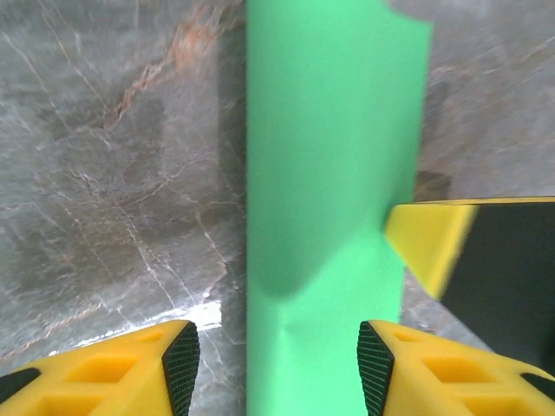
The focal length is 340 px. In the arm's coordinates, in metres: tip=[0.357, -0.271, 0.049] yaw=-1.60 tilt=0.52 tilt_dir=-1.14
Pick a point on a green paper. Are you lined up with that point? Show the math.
Green paper: at (336, 77)
Spot straight below the gripper: (233, 283)
Error right in the image ≈ 0.041 m
Error up in the image ≈ 0.073 m
Image right, in the arm's axes = (cos(yaw), sin(yaw)) = (cos(-1.60), sin(-1.60)) = (-0.029, -1.000)
Image up, in the arm's axes = (-sin(yaw), cos(yaw)) = (1.000, -0.029)
Move = error right × image right + error up × image up = 0.041 × (-0.029, -1.000) + 0.073 × (1.000, -0.029) = (0.072, -0.043) m
Target = tip + move = (0.357, -0.271) + (0.072, -0.043) = (0.429, -0.314) m
Length of the move = √(0.072² + (-0.043)²) = 0.084 m
Lined up (within 0.02 m)? 0.084 ≥ 0.02, so no
